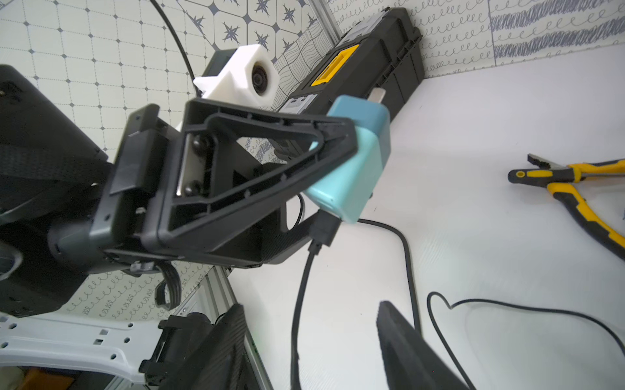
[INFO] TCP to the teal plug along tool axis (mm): 15
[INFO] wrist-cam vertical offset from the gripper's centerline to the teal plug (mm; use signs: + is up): +49
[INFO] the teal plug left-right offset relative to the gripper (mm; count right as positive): +12
